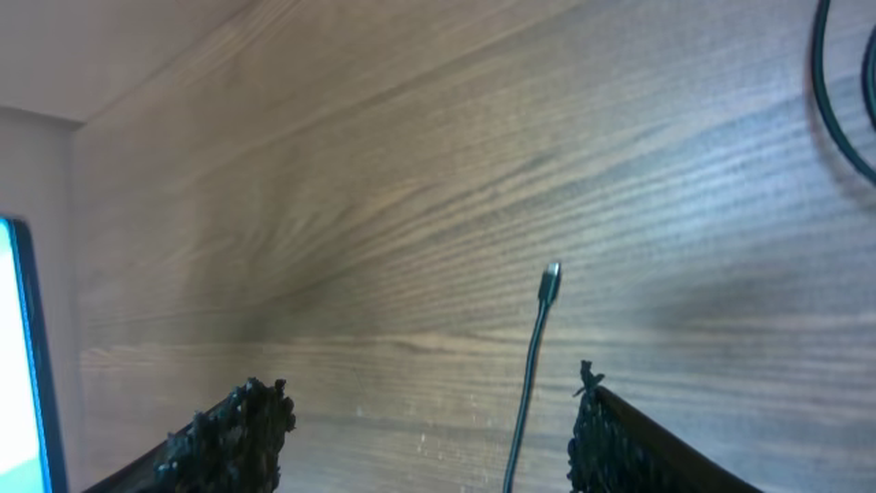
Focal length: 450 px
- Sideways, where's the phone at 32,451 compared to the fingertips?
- Looks like 308 millimetres left.
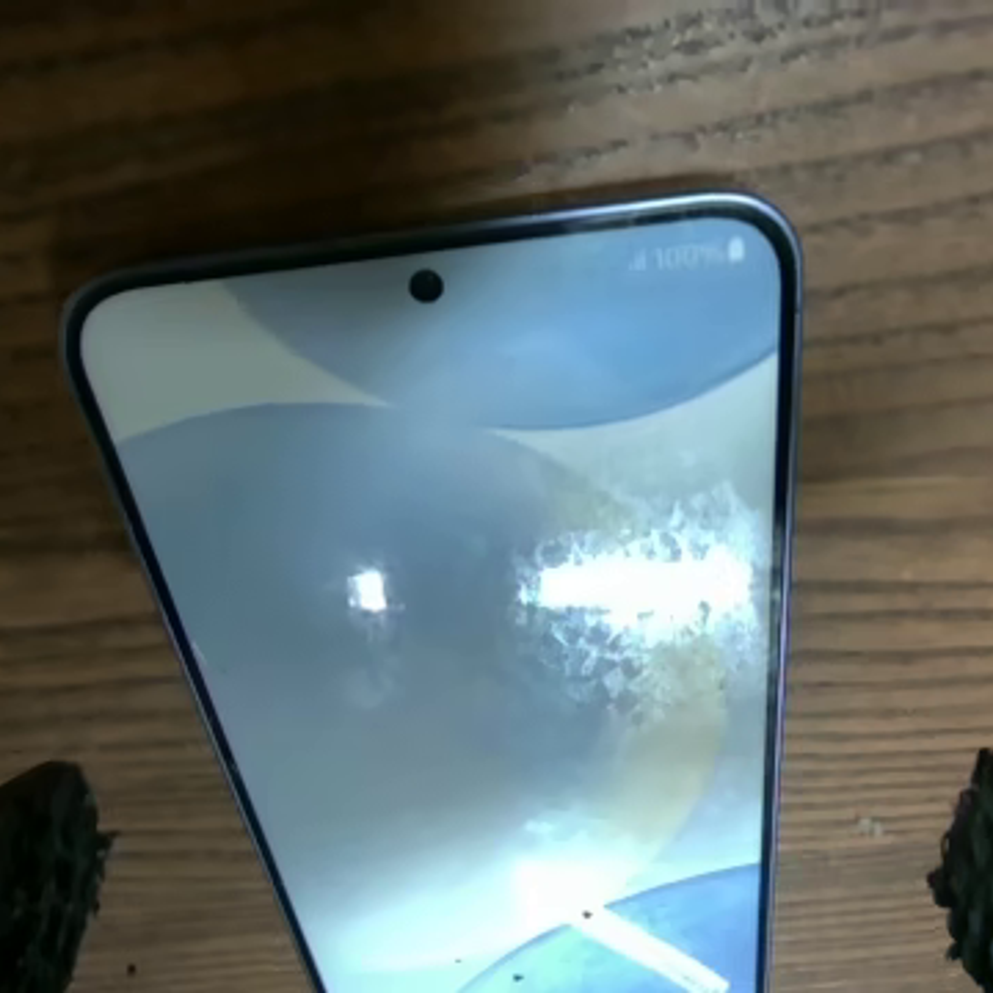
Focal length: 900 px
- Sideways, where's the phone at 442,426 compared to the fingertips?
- Looks like 10 millimetres left.
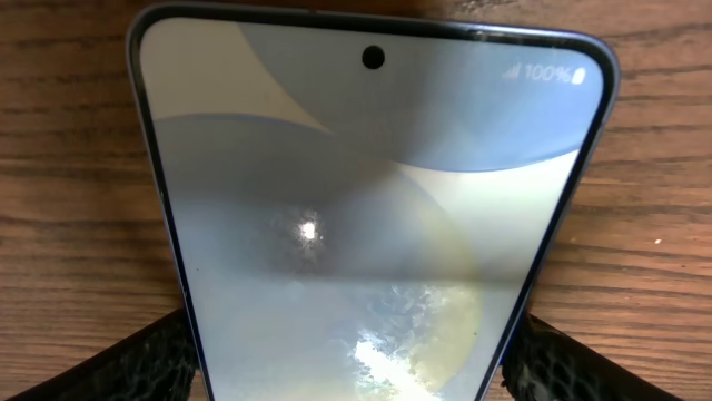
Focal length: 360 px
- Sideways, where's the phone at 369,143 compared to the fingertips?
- Looks like 3 millimetres right.
